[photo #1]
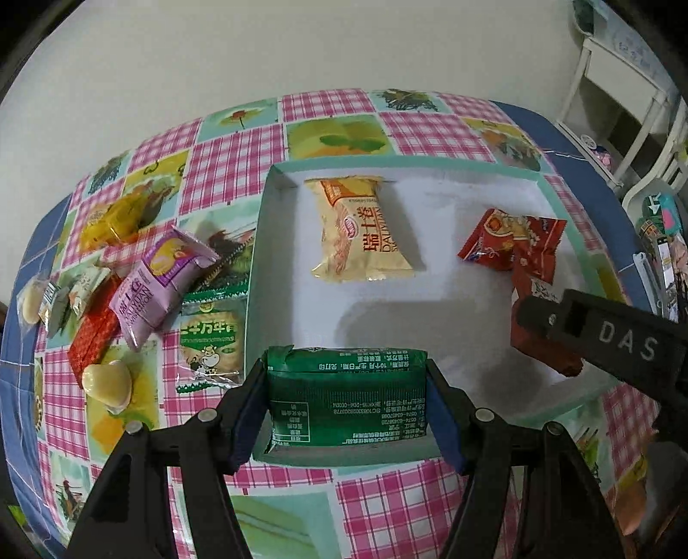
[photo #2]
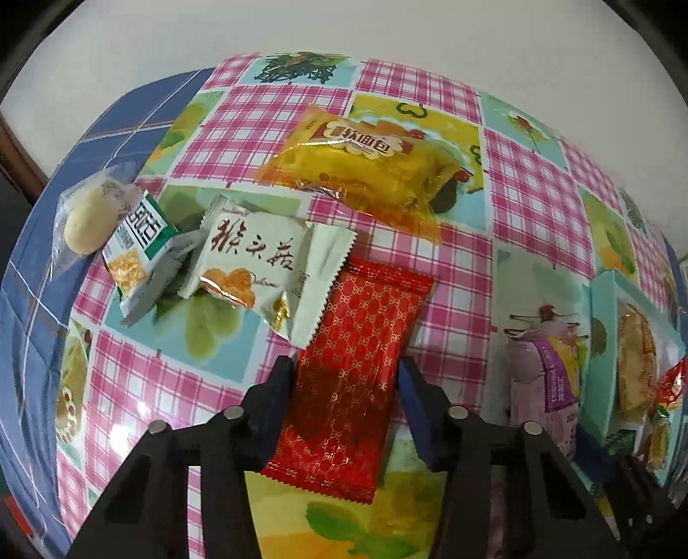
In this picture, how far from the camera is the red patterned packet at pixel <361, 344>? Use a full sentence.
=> The red patterned packet at pixel <361, 344> lies at roughly 4.7in from the camera.
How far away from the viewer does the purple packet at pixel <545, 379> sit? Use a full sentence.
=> From the lens, the purple packet at pixel <545, 379> is about 3.7in away.
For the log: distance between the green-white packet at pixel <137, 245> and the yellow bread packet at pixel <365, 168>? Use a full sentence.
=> distance from the green-white packet at pixel <137, 245> to the yellow bread packet at pixel <365, 168> is roughly 5.3in
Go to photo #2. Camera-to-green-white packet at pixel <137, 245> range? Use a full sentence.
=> From where the picture was taken, the green-white packet at pixel <137, 245> is about 4.6in away.
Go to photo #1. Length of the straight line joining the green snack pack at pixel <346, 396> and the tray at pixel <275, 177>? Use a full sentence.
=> Measured in 3D, the distance from the green snack pack at pixel <346, 396> to the tray at pixel <275, 177> is 7.8in.
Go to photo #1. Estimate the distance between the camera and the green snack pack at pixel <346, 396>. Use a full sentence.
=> The green snack pack at pixel <346, 396> appears at a camera distance of 3.9in.
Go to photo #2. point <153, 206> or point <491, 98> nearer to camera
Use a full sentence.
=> Point <153, 206> and point <491, 98> differ in depth, and the closer of them is point <153, 206>.
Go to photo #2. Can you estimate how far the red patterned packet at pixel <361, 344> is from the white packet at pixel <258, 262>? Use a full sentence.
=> The 3D distance between the white packet at pixel <258, 262> and the red patterned packet at pixel <361, 344> comes to 2.5in.
